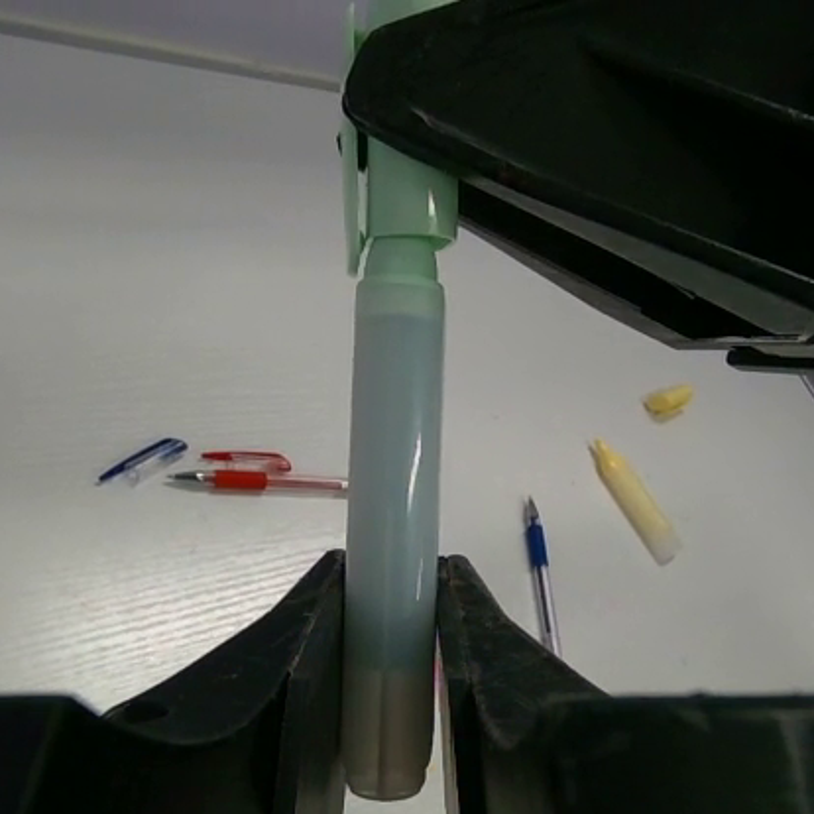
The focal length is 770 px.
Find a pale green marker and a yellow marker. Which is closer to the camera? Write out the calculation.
Pale green marker: at (409, 197), depth ≈ 11.7 cm
Yellow marker: at (653, 529), depth ≈ 57.3 cm
Compare the depths: 11.7 < 57.3
Answer: pale green marker
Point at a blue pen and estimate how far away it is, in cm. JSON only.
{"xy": [535, 545], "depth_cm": 50.8}
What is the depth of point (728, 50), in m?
0.110
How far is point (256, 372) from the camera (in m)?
0.481
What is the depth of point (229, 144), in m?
0.575
